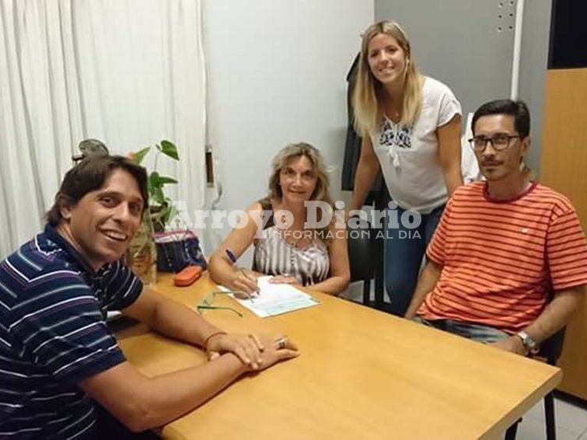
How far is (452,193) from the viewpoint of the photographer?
2.02m

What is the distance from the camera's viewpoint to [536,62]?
2.63 meters

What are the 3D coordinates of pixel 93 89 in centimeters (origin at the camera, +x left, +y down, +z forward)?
(84, -55, 216)

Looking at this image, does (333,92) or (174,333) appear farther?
(333,92)

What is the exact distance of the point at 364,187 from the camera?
2444 millimetres

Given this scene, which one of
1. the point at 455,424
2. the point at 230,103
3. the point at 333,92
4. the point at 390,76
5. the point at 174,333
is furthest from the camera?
the point at 333,92

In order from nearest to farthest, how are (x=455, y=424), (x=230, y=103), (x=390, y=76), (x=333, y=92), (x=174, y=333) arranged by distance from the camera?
(x=455, y=424), (x=174, y=333), (x=390, y=76), (x=230, y=103), (x=333, y=92)

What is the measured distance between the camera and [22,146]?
198 centimetres

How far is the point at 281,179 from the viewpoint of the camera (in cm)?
206

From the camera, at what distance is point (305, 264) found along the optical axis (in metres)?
2.02

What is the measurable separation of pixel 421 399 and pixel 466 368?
18 centimetres

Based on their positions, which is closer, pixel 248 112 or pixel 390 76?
pixel 390 76

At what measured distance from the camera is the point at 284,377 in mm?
1135

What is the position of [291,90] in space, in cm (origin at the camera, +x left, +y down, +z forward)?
(1, -75, 298)

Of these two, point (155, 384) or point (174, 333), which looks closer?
point (155, 384)

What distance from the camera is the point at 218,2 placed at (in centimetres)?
258

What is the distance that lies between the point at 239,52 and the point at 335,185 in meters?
1.09

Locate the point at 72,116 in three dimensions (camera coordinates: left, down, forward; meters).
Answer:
(0.90, -0.42, 2.11)

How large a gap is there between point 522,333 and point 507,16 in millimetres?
1894

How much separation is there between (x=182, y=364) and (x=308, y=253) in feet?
2.93

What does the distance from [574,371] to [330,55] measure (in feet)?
7.03

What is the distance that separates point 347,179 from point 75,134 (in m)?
1.65

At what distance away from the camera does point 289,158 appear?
6.64 feet
